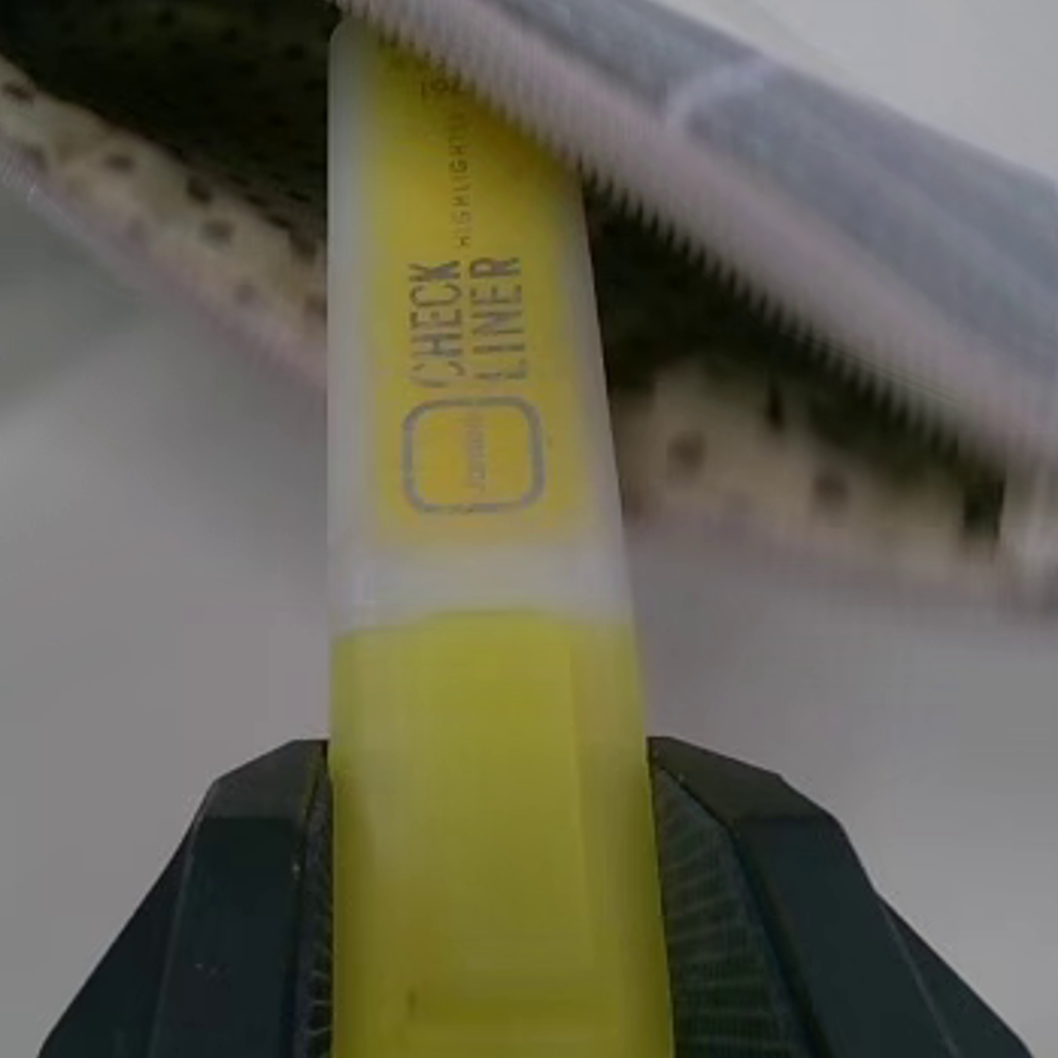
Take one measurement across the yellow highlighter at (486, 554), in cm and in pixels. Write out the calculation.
Real size ~ 2.4 cm
Endpoints: (330, 558), (621, 552)
Apparent size = sqrt((621 - 330)**2 + (558 - 552)**2) = 291 px
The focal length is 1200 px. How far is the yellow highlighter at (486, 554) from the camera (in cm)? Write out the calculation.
Depth = focal length * real size / apparent size = 1200 * 2.4 / 291 = 9.9 cm
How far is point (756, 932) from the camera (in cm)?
6.8
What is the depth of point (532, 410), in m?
0.102
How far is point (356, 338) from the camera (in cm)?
10.6
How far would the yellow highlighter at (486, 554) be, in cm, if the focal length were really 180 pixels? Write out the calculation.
Depth = focal length * real size / apparent size = 180 * 2.4 / 291 = 1.5 cm
